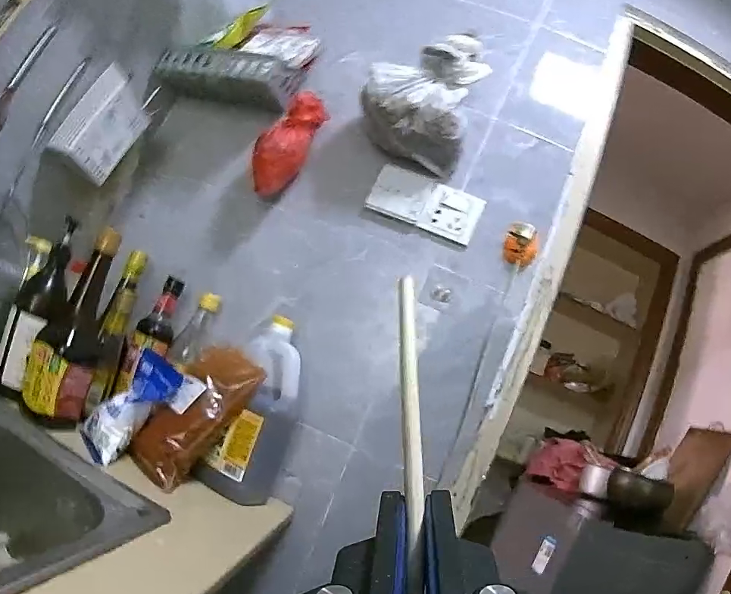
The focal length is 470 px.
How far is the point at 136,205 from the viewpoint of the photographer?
0.781 m

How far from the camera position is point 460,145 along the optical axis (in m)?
0.711

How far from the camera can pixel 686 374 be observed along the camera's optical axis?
1.534 metres

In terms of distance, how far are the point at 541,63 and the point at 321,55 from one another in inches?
16.53

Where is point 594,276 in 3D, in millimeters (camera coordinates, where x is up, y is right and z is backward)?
(136, 1095, -2066)

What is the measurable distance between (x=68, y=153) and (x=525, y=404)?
1.930 metres

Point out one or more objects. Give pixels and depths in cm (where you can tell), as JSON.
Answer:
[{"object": "doorway", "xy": [695, 345], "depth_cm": 155.5}, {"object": "pale wooden chopstick", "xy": [410, 390]}]

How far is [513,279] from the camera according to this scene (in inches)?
27.55

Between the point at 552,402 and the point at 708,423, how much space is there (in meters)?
0.777

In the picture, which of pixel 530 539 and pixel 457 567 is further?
pixel 530 539

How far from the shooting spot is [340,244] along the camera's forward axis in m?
0.728

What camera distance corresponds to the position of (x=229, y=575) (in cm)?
37.1

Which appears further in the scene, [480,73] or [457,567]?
[480,73]

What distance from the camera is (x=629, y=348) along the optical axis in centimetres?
191.8

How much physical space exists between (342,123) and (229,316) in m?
0.378

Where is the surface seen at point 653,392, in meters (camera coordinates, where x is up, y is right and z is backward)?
(-0.372, 1.248, -1.714)

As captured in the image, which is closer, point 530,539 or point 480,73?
point 480,73

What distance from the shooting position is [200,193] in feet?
2.541
